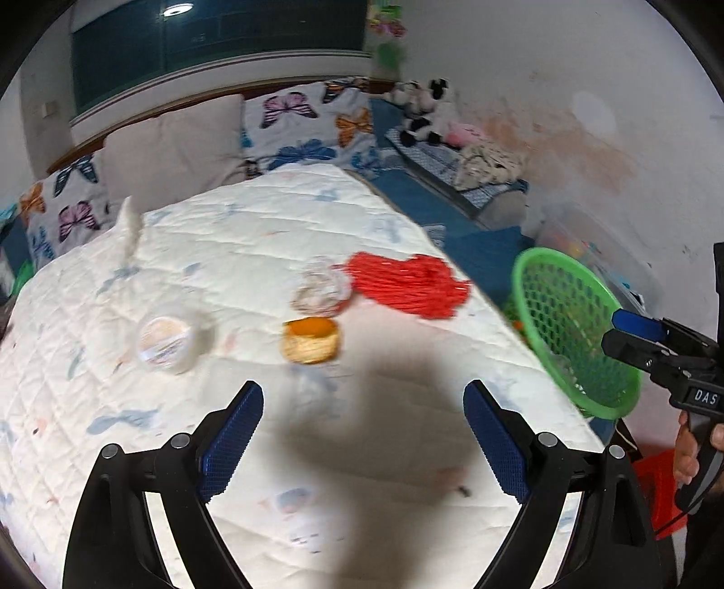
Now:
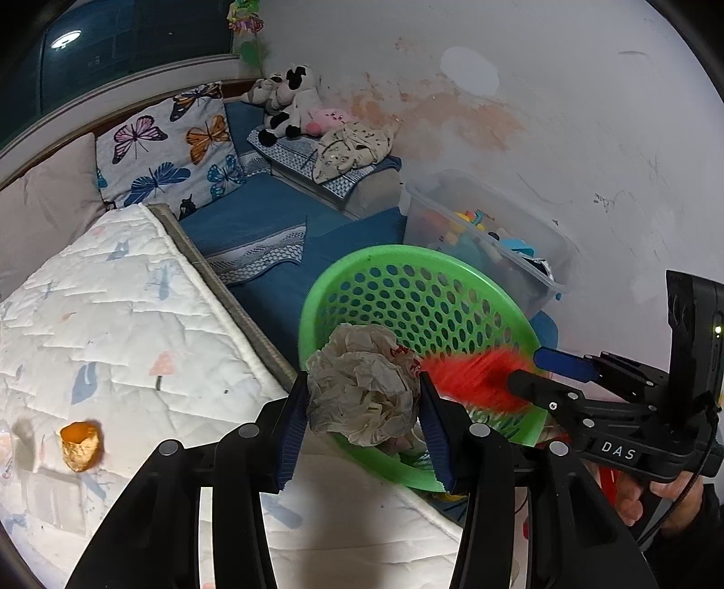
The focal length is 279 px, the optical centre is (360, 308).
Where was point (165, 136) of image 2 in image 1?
[316, 115]
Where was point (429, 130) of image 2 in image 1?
[556, 162]
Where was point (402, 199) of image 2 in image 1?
[528, 220]
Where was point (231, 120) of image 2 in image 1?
[374, 115]
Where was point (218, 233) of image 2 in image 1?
hidden
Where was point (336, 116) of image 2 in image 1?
[475, 133]
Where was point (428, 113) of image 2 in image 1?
[556, 147]
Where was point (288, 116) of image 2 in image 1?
[429, 122]
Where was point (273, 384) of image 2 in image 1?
[500, 318]
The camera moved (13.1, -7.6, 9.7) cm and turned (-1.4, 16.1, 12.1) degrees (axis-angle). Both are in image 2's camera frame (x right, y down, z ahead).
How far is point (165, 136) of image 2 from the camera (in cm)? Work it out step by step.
In image 1: (316, 115)
Lens distortion: too large to triangulate
Depth by eye ~ 64.9 cm
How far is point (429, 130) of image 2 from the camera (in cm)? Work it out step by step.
In image 1: (556, 162)
Lens distortion: too large to triangulate
Depth by eye ~ 75.8 cm
